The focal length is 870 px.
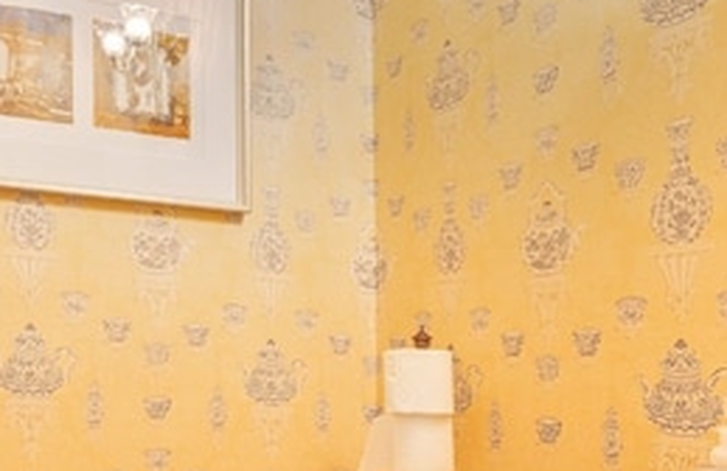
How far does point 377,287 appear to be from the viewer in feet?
6.93

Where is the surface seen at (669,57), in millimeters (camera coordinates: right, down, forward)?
(455, -264, 1550)

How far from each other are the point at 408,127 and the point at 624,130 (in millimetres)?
572

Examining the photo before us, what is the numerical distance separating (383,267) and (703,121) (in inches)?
31.6

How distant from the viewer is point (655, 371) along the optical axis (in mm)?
1502

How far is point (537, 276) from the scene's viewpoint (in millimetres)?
1721

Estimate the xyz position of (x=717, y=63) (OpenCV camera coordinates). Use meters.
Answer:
(0.50, -0.24, 1.48)

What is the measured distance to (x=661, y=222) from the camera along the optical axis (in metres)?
1.53

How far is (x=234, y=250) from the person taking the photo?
1922 millimetres

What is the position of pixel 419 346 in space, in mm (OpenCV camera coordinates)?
(107, 233, 1853)

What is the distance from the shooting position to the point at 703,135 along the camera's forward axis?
1.48 m

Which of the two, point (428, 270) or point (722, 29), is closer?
point (722, 29)

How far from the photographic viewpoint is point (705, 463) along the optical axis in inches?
54.7

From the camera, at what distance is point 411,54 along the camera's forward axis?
208 centimetres

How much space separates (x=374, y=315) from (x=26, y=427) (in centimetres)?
86

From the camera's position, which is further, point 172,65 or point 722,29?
point 172,65

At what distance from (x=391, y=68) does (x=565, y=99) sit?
534 millimetres

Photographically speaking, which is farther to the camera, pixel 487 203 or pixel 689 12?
pixel 487 203

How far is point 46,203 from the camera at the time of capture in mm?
1701

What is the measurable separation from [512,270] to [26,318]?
947mm

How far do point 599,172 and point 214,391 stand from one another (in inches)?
33.5
